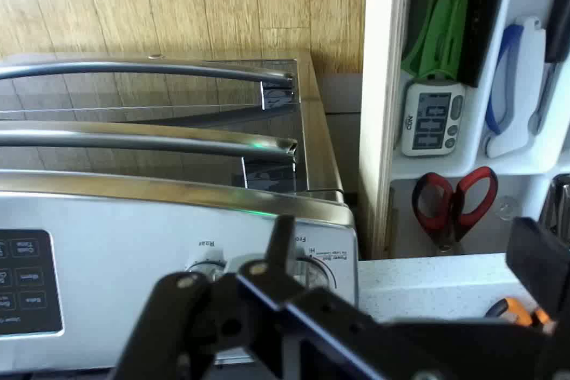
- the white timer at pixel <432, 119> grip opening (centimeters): 6.1
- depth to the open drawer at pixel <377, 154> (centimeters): 40.9
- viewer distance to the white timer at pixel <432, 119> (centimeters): 41.8
